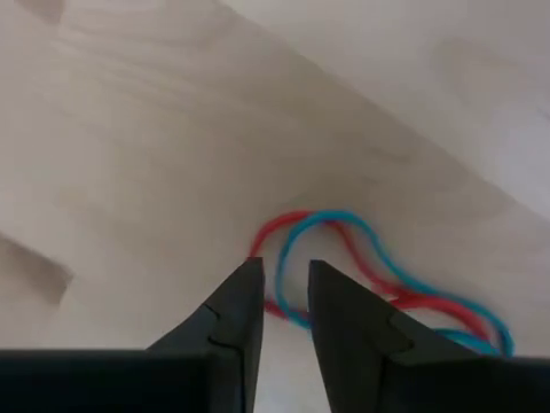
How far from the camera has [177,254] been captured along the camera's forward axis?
0.115 m

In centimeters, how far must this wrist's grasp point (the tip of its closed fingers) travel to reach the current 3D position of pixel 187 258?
3.3

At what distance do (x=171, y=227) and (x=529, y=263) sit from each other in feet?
0.353

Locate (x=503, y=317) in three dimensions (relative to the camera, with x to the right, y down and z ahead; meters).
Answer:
(0.072, 0.035, 0.120)

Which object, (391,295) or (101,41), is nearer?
(101,41)

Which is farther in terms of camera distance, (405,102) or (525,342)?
(525,342)

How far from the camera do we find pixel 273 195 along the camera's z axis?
0.108 meters

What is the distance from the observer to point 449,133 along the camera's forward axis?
101 millimetres

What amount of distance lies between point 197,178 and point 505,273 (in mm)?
96

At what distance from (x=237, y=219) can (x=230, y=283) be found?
29 mm

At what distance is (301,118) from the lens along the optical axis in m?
0.101

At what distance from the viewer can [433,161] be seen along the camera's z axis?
10.4 centimetres

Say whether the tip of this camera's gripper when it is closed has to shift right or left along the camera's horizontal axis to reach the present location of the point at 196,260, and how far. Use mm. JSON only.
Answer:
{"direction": "left", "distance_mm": 29}

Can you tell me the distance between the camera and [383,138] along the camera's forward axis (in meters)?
0.102

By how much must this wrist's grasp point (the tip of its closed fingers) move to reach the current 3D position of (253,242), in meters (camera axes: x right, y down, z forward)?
(-0.011, -0.008, 0.004)

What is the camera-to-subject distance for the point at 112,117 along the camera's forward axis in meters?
0.101

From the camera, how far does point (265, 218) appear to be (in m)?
0.110

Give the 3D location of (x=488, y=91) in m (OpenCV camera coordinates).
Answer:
(0.054, -0.029, 0.097)

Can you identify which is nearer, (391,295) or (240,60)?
(240,60)

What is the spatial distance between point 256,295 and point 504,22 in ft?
0.287

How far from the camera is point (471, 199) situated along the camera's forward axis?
4.21 inches

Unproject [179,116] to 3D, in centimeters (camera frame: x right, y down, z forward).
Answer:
(-2.6, -2.5, 10.1)

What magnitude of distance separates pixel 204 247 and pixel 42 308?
0.209 feet

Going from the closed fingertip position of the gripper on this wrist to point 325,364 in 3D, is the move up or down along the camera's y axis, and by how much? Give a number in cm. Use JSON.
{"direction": "down", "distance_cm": 1.8}

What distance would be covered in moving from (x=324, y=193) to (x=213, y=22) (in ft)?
0.177
